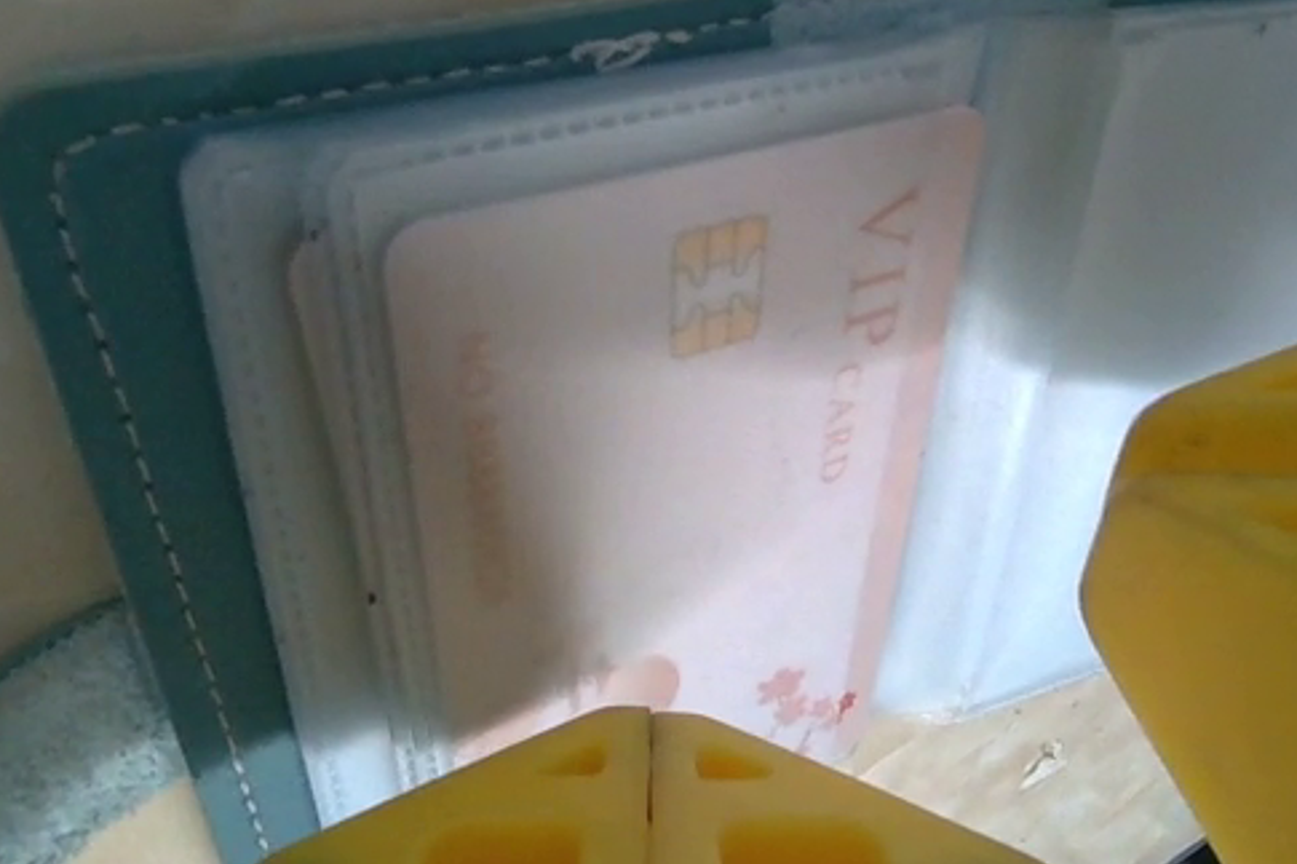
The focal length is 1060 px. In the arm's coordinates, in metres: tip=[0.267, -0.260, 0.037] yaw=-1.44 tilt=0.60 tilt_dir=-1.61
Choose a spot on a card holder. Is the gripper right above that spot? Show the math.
Card holder: at (76, 346)
Where the gripper would land: (590, 689)
Error right in the image ≈ -0.032 m
Error up in the image ≈ 0.045 m
Image right, in the arm's axes = (cos(yaw), sin(yaw)) = (cos(-1.44), sin(-1.44)) = (0.130, -0.991)
Image up, in the arm's axes = (-sin(yaw), cos(yaw)) = (0.991, 0.130)
Move = error right × image right + error up × image up = -0.032 × (0.130, -0.991) + 0.045 × (0.991, 0.130) = (0.040, 0.038) m
New position = tip + move = (0.267, -0.260) + (0.040, 0.038) = (0.307, -0.222) m
Length of the move = √(0.040² + 0.038²) = 0.055 m
Lined up (within 0.02 m)? 0.055 ≥ 0.02, so no
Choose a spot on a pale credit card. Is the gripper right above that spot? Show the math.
Pale credit card: at (605, 453)
Where the gripper would land: (590, 689)
Error right in the image ≈ 0.003 m
Error up in the image ≈ 0.028 m
Image right, in the arm's axes = (cos(yaw), sin(yaw)) = (cos(-1.44), sin(-1.44)) = (0.130, -0.991)
Image up, in the arm's axes = (-sin(yaw), cos(yaw)) = (0.991, 0.130)
Move = error right × image right + error up × image up = 0.003 × (0.130, -0.991) + 0.028 × (0.991, 0.130) = (0.028, 0.001) m
New position = tip + move = (0.267, -0.260) + (0.028, 0.001) = (0.295, -0.259) m
Length of the move = √(0.028² + 0.001²) = 0.028 m
Lined up (within 0.02 m)? 0.028 ≥ 0.02, so no
